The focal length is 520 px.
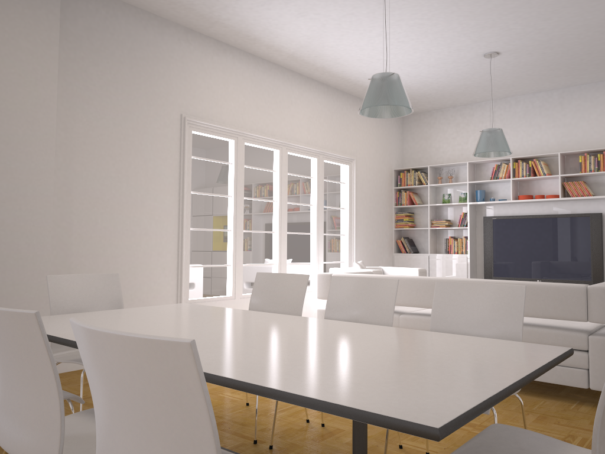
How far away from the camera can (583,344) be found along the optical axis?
12.2ft

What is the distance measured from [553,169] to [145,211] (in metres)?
5.88

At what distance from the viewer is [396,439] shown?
303 centimetres

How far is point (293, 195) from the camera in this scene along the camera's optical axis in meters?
7.12

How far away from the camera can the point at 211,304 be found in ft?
19.3

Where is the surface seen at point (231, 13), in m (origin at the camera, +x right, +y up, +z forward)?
(-0.73, 2.08, 5.38)

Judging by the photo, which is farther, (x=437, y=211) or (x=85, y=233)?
(x=437, y=211)

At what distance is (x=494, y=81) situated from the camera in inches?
295

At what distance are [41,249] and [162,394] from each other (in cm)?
369

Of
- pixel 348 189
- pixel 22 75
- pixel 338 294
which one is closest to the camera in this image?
pixel 338 294

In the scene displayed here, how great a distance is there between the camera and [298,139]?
7.16 m

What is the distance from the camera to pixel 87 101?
190 inches

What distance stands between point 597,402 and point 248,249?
395 centimetres

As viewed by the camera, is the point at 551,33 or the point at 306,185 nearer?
the point at 551,33

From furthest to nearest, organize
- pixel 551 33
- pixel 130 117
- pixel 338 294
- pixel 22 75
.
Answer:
pixel 551 33 > pixel 130 117 > pixel 22 75 > pixel 338 294

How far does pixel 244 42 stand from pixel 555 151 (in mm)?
4883

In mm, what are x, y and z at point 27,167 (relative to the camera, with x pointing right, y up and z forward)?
(-2211, 389, 4212)

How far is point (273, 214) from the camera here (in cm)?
679

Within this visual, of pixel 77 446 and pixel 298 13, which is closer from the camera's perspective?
pixel 77 446

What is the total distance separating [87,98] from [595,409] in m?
4.83

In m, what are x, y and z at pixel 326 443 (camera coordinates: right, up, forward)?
(0.14, -1.29, 2.97)

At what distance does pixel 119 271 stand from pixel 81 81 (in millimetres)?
1788

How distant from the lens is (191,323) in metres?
2.63
